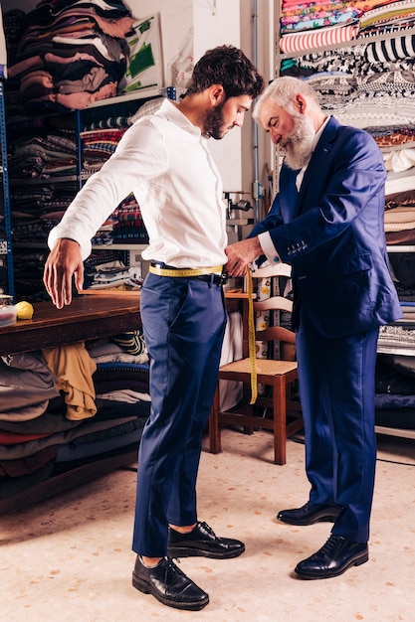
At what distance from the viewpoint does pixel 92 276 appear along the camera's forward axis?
13.7 feet

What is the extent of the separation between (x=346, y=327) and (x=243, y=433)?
1.77 m

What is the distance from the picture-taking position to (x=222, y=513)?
106 inches

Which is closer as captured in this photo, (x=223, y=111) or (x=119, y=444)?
(x=223, y=111)

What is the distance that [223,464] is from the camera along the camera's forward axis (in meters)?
3.30

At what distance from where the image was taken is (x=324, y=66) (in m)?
3.50

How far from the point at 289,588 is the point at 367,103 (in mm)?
2402

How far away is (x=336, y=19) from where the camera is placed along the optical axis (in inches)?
135

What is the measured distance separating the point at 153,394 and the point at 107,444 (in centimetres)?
103

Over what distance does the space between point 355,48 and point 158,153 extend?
2096mm

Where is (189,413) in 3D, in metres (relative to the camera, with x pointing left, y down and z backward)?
(0.06, 0.33, -2.01)

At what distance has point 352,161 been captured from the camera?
2.17m

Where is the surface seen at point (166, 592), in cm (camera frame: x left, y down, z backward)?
(13, 88, -199)

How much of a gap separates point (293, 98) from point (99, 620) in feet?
6.13

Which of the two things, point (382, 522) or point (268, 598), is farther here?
point (382, 522)

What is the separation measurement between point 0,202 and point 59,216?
45 centimetres

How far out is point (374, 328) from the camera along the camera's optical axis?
7.34 feet

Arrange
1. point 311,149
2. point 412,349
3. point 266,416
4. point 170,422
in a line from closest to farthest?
point 170,422
point 311,149
point 412,349
point 266,416

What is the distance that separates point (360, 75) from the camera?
3377 millimetres

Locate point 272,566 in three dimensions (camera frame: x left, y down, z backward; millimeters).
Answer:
(-228, 905, -2244)

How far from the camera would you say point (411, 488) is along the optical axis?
2973 millimetres

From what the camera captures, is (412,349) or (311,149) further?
(412,349)

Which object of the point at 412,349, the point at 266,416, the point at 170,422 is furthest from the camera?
the point at 266,416
